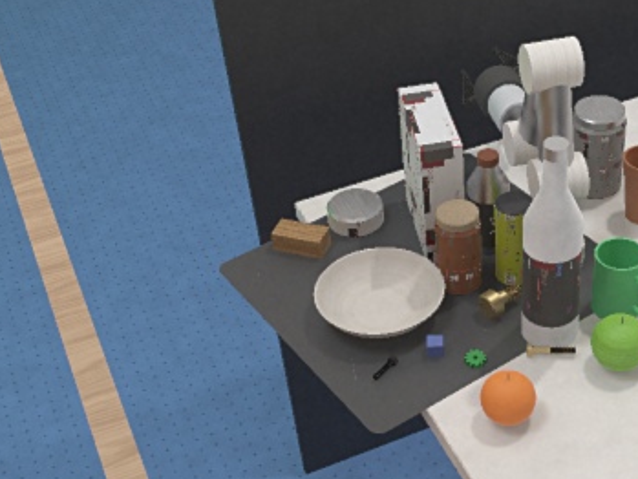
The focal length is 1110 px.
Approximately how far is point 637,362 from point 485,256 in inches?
12.50

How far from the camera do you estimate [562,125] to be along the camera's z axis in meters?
1.45

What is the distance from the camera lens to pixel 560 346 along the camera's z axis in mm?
1450

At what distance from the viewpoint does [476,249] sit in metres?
1.51

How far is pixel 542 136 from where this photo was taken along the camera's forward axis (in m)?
1.47

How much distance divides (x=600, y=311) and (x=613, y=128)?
0.30m

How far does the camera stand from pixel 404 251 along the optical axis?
5.195 feet

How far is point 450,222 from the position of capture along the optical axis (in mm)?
1482

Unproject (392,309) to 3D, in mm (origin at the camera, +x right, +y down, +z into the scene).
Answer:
(102, 98, 1544)

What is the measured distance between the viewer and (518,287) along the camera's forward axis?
4.979 feet

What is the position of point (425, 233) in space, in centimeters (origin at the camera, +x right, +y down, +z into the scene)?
(15.2, -0.9, 158.4)

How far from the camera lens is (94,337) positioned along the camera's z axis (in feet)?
2.26

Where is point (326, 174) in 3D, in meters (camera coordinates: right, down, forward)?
(0.016, -0.119, 2.085)

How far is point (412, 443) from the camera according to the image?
2578 mm
